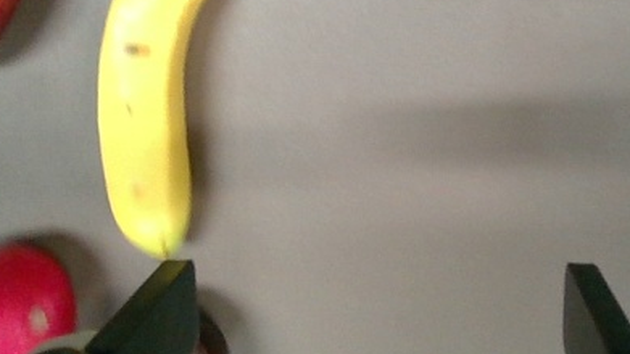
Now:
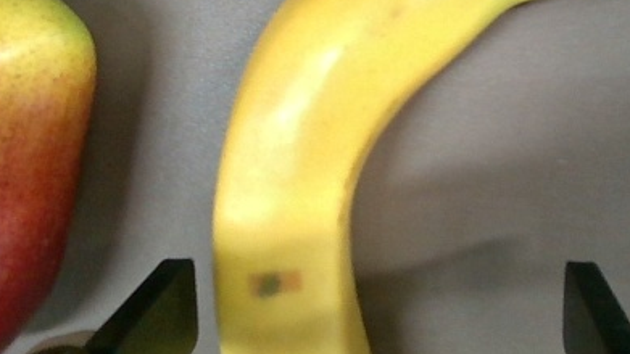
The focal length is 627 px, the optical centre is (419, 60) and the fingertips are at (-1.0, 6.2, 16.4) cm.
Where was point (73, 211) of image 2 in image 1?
out of view
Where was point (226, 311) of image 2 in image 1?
[105, 62]
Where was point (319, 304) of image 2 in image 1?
[158, 66]
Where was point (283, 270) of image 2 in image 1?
[141, 45]
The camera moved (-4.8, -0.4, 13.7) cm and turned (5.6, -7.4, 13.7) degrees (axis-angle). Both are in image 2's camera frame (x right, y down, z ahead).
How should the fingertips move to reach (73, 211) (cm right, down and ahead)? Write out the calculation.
Same point in image 1: out of view, so can't triangulate
Estimated depth ≈ 17.6 cm
Right of the camera = (x − centre x) × depth ÷ focal length = (73 − 419) × 17.6 ÷ 627 = -9.7 cm
Down from the camera = (y − centre y) × depth ÷ focal length = (211 − 60) × 17.6 ÷ 627 = 4.2 cm
From the fingertips = (right, down, depth) − fingertips = (-9.7, 4.2, 17.6) − (-1.0, 6.2, 16.4) = (-8.7, -2.0, 1.2) cm
Between the fingers? no
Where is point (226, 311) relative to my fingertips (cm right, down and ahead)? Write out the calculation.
Same point in image 1: (105, 62)
Lens distortion: small
With the camera's turn undone = (105, 62) rotated by (-5.6, 7.4, -13.7) degrees = (213, 183)
Parallax in y = 183 − 311 = -128 px
Pixels from centre = 183 − 60 = 123 px
Depth = (focal length × move down − pixels from centre × move ahead) ÷ parallax = (627 × (-0.4) − 123 × 13.7) ÷ (-128) = (-250.8 − 1685.1) ÷ (-128) = -1935.9 ÷ (-128) = 15.1 cm
Right of the camera = (x − centre x) × depth ÷ focal length = (226 − 419) × 15.1 ÷ 627 = -4.6 cm
Down from the camera = (y − centre y) × depth ÷ focal length = (311 − 60) × 15.1 ÷ 627 = 6.0 cm
From the fingertips = (right, down, depth) − fingertips = (-4.6, 6.0, 15.1) − (-1.0, 6.2, 16.4) = (-3.6, -0.2, -1.3) cm
Between the fingers? maybe
